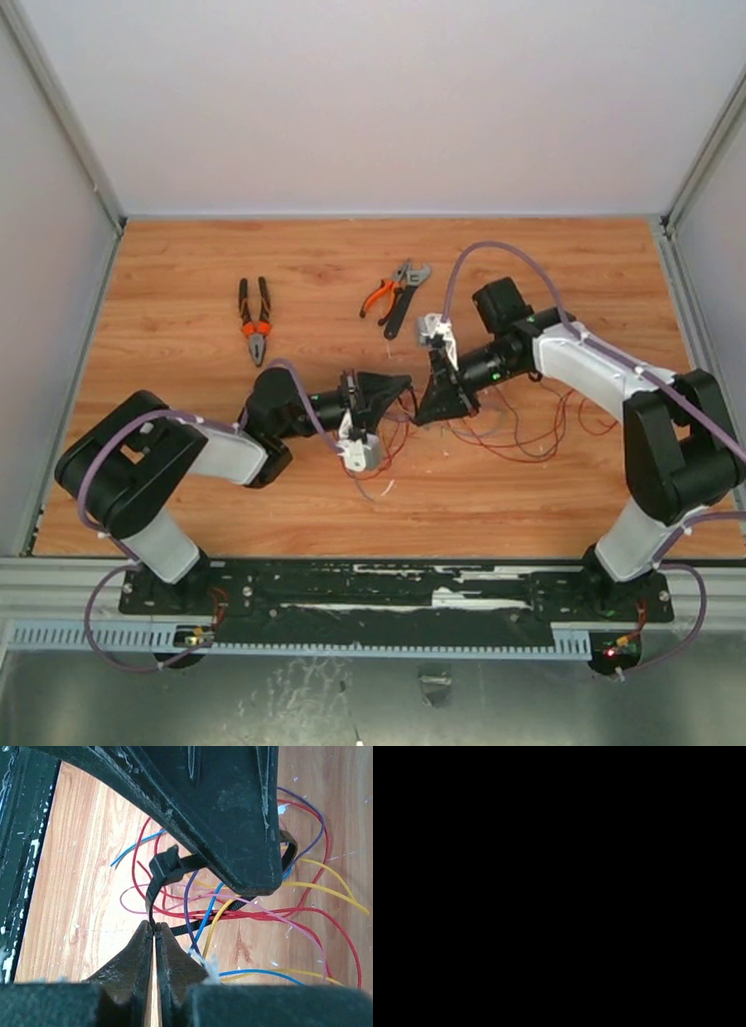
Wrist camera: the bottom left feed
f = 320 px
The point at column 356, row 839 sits 247 millimetres from the camera.
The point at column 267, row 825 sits 94 millimetres from the camera.
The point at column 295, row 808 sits 264 millimetres from the camera.
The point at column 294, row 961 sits 236 millimetres from the camera.
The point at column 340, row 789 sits 259 millimetres from the camera.
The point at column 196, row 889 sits 265 millimetres from the camera.
